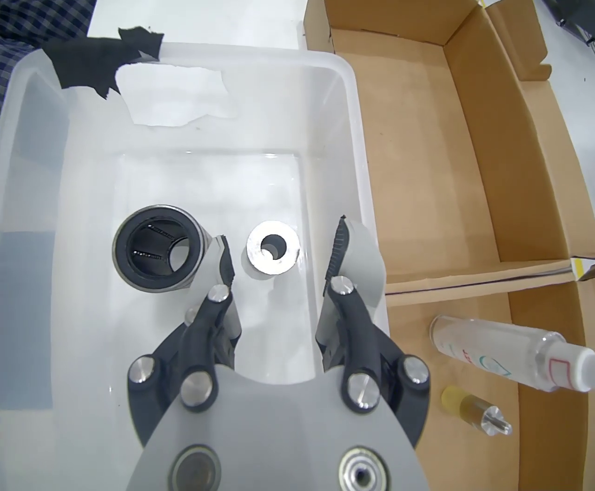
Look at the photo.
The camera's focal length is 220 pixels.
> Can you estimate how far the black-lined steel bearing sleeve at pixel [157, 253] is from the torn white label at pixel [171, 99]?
10.9cm.
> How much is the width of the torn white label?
7.0cm.
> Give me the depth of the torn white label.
14.9cm.
